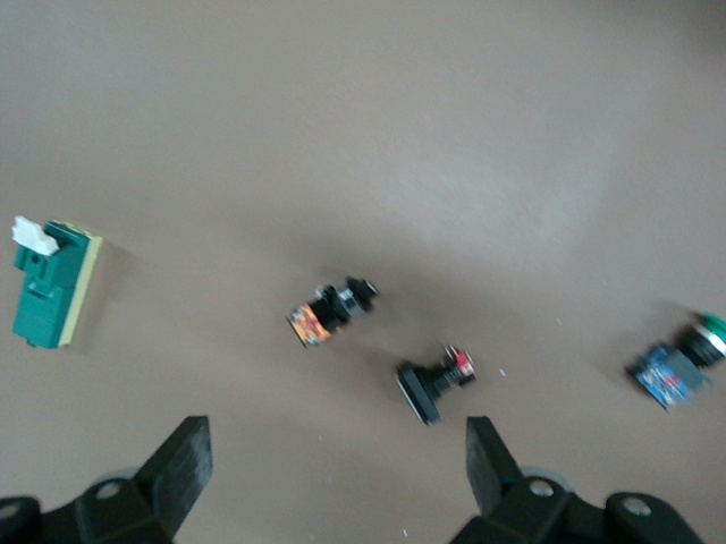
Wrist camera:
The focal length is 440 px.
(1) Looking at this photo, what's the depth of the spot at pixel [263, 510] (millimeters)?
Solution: Looking through the camera, the spot at pixel [263, 510] is about 438 millimetres away.
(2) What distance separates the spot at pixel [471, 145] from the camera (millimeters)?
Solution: The spot at pixel [471, 145] lies at roughly 372 millimetres from the camera.
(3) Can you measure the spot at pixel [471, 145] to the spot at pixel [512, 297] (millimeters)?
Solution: As the crow flies, the spot at pixel [471, 145] to the spot at pixel [512, 297] is 135 millimetres.
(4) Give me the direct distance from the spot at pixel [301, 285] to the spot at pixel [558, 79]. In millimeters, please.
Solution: The spot at pixel [301, 285] and the spot at pixel [558, 79] sit about 281 millimetres from each other.
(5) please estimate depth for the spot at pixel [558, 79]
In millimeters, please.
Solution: The camera's distance to the spot at pixel [558, 79] comes out to 357 millimetres.
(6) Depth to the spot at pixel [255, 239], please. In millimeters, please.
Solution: The image puts the spot at pixel [255, 239] at a depth of 410 millimetres.
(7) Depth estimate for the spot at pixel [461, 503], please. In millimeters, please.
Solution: Looking through the camera, the spot at pixel [461, 503] is about 406 millimetres away.
